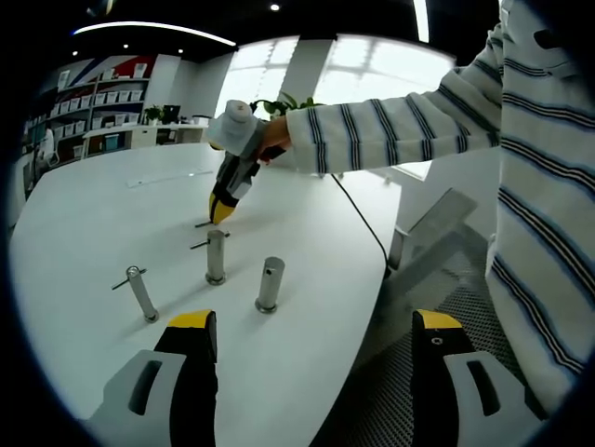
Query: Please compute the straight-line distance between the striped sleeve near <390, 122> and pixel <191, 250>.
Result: I get 33.1 cm.
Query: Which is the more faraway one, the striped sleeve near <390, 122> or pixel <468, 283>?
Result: The farther one is the striped sleeve near <390, 122>.
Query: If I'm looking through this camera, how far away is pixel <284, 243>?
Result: Estimated at 33.6 cm.
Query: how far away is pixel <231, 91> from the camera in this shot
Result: Somewhere near 307.7 cm.
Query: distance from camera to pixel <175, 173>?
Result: It's 47.5 cm away.
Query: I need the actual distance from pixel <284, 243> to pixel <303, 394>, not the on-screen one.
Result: ~24.3 cm
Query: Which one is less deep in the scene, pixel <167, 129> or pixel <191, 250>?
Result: Pixel <191, 250> is the nearer one.
